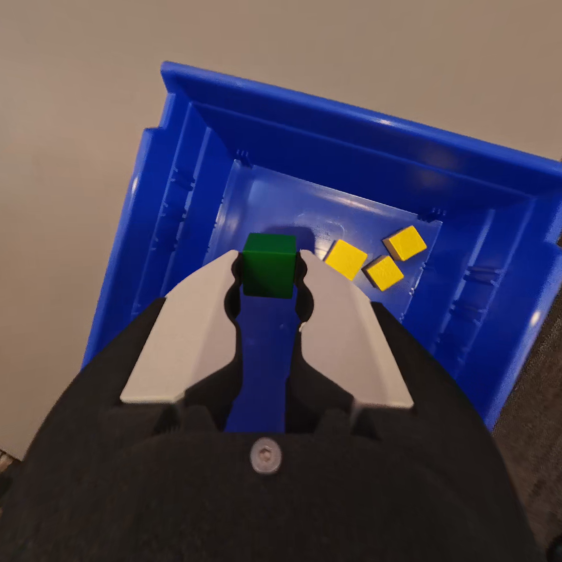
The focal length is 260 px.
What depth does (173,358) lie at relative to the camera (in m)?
0.071

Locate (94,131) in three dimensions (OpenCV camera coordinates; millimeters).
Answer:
(-183, -146, 242)

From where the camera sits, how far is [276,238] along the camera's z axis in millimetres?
136

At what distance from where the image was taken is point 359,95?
0.217 meters

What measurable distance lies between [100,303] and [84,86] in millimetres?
235

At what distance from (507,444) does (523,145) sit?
1168mm

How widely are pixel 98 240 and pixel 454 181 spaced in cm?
30.0

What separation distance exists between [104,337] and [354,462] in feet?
0.534

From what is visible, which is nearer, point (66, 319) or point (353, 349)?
point (353, 349)

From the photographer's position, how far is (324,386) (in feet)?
0.223

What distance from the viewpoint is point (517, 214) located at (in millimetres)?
151

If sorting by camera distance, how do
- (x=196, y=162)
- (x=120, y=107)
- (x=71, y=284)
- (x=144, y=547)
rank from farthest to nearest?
1. (x=71, y=284)
2. (x=120, y=107)
3. (x=196, y=162)
4. (x=144, y=547)

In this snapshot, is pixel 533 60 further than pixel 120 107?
No

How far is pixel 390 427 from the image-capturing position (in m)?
0.060

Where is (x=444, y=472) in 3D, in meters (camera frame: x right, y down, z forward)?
(0.031, 0.037, 0.054)

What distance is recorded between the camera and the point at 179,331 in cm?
7.9

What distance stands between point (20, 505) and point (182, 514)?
0.029 m

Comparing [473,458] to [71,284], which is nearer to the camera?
[473,458]

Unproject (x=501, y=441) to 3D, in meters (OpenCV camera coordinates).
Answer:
(0.752, 0.549, 0.971)

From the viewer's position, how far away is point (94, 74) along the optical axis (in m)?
0.236

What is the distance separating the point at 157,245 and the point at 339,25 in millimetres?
231

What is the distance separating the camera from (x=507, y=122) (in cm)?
20.9

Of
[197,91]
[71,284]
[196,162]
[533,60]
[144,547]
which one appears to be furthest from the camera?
[71,284]
